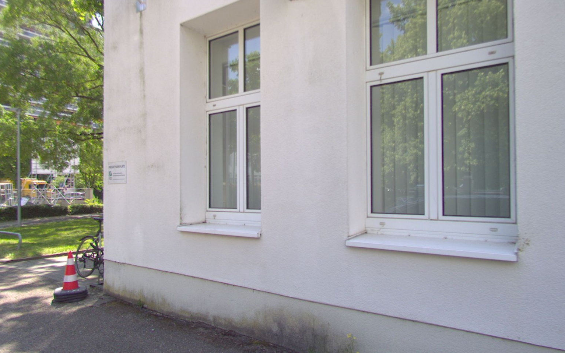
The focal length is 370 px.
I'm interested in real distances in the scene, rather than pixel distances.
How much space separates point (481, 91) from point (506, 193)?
879 millimetres

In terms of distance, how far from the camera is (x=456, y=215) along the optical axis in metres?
2.90

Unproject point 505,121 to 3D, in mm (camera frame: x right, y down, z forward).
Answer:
(1897, -455, 3222)

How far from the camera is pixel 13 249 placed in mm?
8027

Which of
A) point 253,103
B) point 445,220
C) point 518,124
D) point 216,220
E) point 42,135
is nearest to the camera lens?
point 445,220

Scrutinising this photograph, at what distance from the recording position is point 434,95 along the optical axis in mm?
3504

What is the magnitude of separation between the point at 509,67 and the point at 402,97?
2.90 feet

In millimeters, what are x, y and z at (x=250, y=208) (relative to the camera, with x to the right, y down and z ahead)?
(-358, 348, 4018)

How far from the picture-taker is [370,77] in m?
3.28

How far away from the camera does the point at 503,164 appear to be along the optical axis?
3240mm

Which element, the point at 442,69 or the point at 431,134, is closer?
the point at 442,69

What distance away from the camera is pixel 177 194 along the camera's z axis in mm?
4074

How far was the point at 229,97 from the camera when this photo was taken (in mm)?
4220

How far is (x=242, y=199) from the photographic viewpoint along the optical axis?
15.7 ft

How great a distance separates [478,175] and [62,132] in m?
20.8

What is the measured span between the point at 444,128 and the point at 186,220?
278 cm

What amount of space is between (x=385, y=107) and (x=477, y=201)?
1140mm

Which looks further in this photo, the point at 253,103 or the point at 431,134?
the point at 253,103

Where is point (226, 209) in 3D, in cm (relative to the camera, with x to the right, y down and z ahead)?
(-74, 42, 478)

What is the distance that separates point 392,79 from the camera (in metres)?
3.20

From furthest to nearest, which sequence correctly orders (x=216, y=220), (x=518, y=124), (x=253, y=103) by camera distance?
(x=216, y=220) > (x=253, y=103) > (x=518, y=124)

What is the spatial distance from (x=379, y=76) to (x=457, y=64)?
1.98 feet

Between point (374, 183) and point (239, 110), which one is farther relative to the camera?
point (239, 110)
